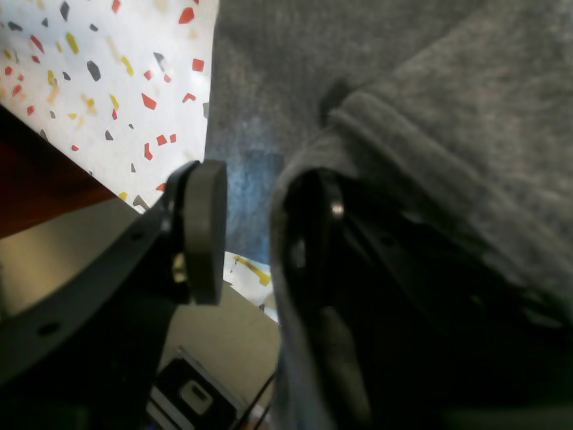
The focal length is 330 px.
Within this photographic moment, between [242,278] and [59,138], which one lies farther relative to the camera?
[59,138]

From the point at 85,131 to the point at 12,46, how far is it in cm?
10.4

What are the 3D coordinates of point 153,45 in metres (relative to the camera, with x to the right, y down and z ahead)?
(-0.080, -0.102, 0.190)

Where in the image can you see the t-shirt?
(475, 119)

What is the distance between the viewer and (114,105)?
22.1 cm

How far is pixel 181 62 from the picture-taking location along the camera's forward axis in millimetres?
186

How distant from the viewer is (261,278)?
21.1 centimetres

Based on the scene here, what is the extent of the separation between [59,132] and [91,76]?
75mm

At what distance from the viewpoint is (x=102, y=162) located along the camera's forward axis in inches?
9.89

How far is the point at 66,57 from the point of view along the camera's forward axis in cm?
22.7

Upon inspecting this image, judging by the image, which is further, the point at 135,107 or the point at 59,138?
the point at 59,138

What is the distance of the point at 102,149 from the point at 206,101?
0.376ft

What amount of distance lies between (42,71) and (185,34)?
0.155 metres

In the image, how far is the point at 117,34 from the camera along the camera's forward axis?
198mm

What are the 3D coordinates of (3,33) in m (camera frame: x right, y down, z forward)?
(-0.238, -0.153, 0.253)

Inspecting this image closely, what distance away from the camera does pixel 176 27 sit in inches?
7.10

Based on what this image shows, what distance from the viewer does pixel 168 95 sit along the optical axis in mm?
198
